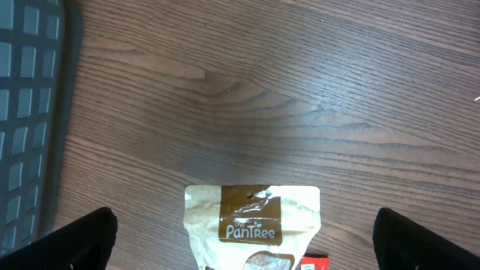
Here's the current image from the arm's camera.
finger alignment to the packet at (252,223) = Right by 1.3 cm, down by 13.6 cm.
fingers to the packet at (252,223) forward along the tool axis = 13.0 cm.
